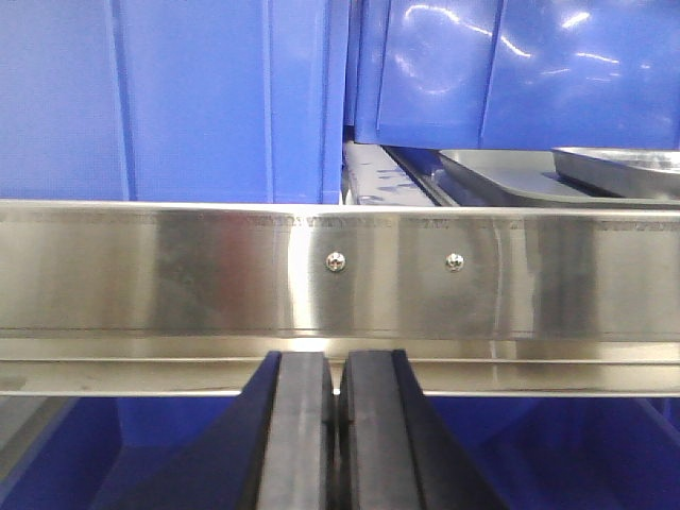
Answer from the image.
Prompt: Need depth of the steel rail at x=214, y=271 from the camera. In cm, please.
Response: Estimated at 25.0 cm.

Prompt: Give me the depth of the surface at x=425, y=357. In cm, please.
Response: Approximately 25.8 cm.

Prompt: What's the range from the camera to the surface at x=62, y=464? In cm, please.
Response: Maybe 71.2 cm.

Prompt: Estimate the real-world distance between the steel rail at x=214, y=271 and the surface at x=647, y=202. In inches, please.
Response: roughly 8.4 in

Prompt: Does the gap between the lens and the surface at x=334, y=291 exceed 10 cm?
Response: Yes.

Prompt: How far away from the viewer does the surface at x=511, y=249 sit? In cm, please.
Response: That's 24.8 cm.

